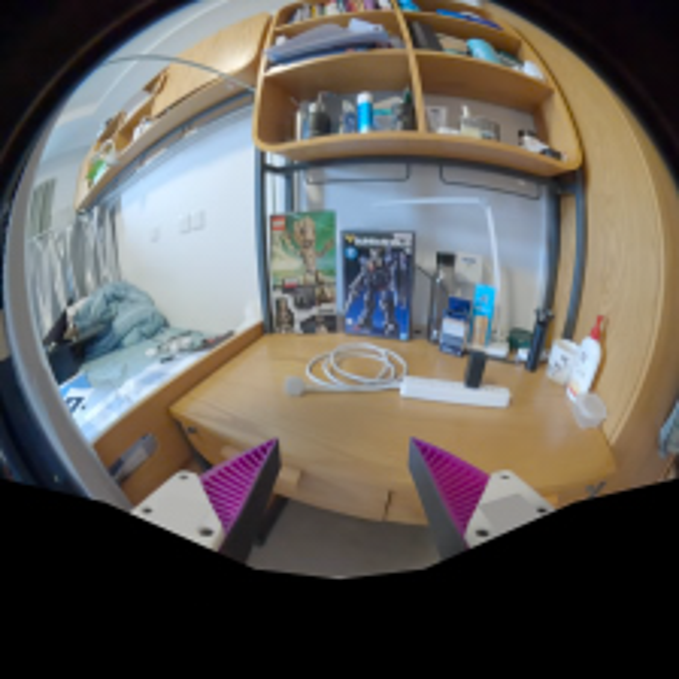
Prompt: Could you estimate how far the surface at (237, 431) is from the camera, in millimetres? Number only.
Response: 410

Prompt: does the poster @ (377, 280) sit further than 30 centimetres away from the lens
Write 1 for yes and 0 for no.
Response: 1

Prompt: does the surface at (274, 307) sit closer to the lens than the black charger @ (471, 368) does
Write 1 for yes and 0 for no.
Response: 0

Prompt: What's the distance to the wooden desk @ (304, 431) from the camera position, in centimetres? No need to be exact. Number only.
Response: 42

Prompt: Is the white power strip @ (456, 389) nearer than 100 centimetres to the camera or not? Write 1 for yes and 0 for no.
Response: 1

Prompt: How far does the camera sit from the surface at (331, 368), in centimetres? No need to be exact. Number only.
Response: 61

